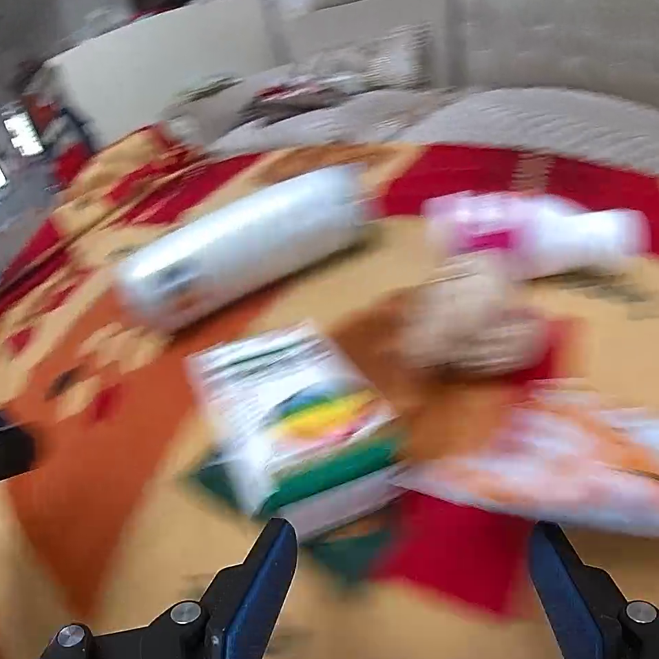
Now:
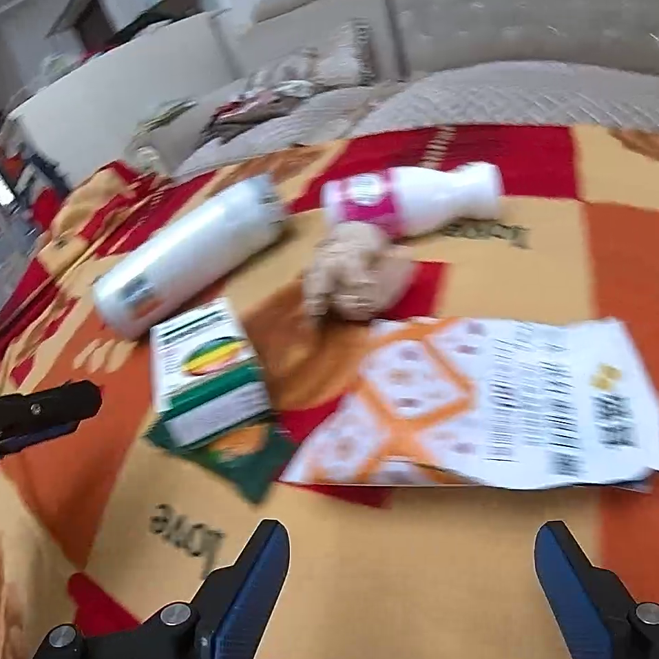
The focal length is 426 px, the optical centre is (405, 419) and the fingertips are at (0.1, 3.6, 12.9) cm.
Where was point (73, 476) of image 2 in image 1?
[79, 494]
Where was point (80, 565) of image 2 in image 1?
[81, 610]
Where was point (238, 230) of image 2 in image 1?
[306, 229]
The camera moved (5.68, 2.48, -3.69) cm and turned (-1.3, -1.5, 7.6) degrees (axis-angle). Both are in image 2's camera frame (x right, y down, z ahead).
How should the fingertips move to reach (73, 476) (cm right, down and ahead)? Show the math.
Match in image 1: (79, 494)
Lens distortion: too large to triangulate
Depth by eye ≈ 23.2 cm
Right of the camera ≈ -23.5 cm
Down from the camera ≈ 4.1 cm
Offset = (right, down, depth) - fingertips = (-23.5, 4.1, 23.2) - (0.1, 3.6, 12.9) = (-23.6, 0.5, 10.3) cm
Between the fingers? no
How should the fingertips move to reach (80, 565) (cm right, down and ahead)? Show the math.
Match in image 1: (81, 610)
Lens distortion: too large to triangulate
Depth by eye ≈ 18.8 cm
Right of the camera ≈ -19.4 cm
Down from the camera ≈ 8.7 cm
Offset = (right, down, depth) - fingertips = (-19.4, 8.7, 18.8) - (0.1, 3.6, 12.9) = (-19.5, 5.1, 5.9) cm
Between the fingers? no
